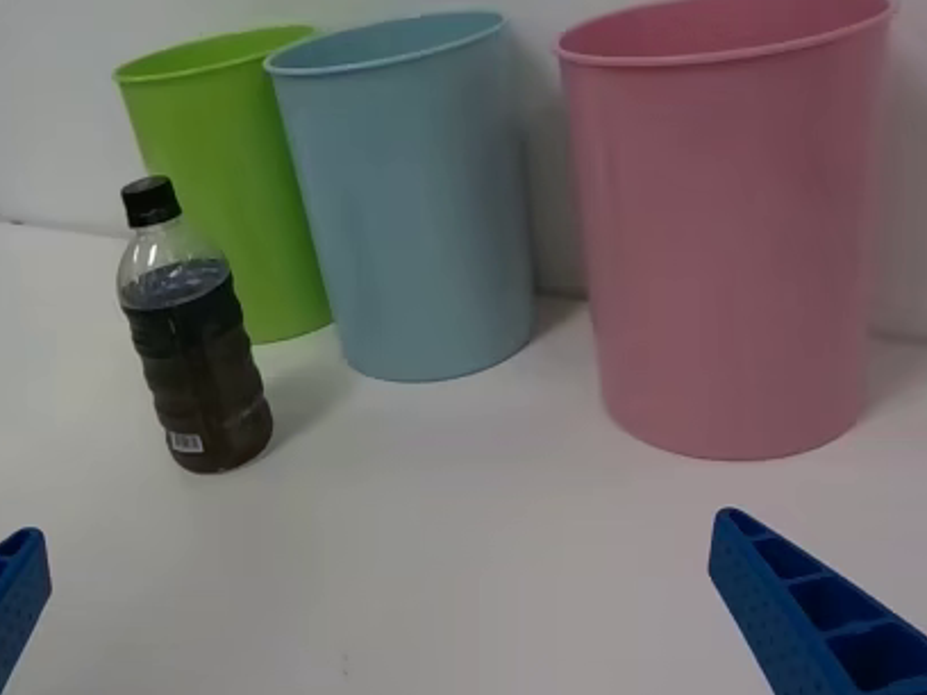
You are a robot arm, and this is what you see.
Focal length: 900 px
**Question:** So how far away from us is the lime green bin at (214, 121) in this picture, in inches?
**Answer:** It's 24.7 inches away.

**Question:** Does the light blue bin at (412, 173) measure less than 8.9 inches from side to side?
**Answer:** yes

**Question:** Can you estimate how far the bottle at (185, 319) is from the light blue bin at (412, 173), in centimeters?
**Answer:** ~16.1 centimeters

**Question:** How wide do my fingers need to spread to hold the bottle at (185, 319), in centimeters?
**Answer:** About 6.4 centimeters, judging by the image.

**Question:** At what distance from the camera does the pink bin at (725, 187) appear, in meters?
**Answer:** It's roughly 0.414 meters from the lens.

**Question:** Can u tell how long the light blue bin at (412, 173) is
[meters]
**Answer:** That's around 0.261 meters.

